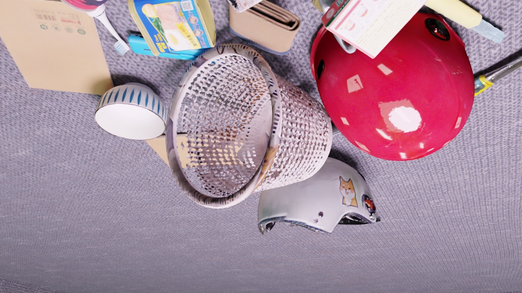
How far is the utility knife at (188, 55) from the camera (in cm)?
62.7
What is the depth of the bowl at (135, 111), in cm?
71.4
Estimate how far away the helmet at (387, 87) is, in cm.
57.6
